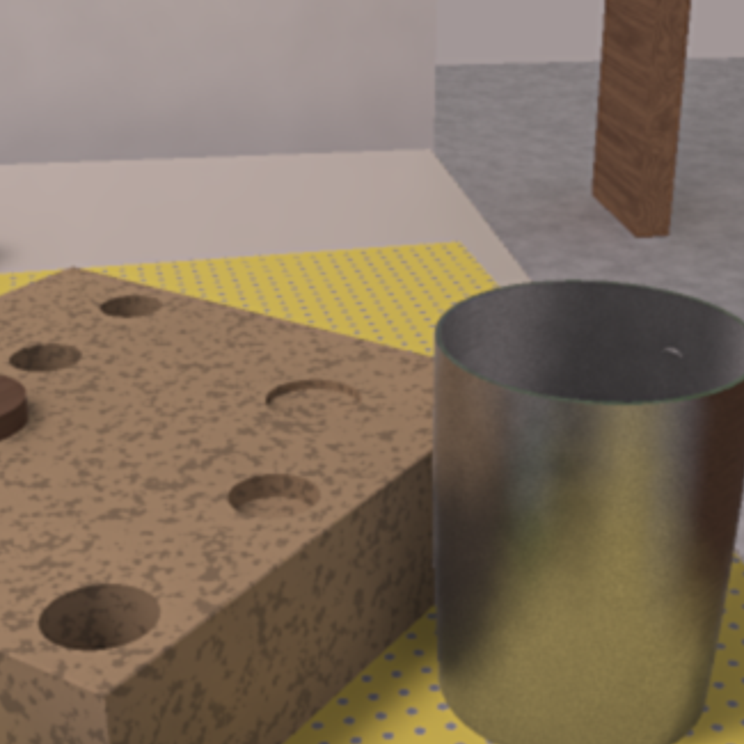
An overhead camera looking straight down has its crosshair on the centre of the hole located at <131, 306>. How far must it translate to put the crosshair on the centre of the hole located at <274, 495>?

14.1 cm

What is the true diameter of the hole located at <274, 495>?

2.3 cm

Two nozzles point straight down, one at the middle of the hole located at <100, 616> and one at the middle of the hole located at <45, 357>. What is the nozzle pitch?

14.6 cm

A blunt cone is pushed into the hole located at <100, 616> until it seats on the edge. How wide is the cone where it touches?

2.6 cm

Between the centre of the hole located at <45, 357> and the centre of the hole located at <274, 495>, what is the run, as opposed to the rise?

11.4 cm

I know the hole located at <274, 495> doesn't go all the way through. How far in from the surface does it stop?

0.7 cm

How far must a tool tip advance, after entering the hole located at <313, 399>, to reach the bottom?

0.3 cm

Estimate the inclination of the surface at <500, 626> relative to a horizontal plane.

88°

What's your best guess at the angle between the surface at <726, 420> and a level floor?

90°

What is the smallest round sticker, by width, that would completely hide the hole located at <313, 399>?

2.8 cm

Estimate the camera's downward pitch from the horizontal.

24°

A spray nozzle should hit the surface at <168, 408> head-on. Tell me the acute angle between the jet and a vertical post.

0°

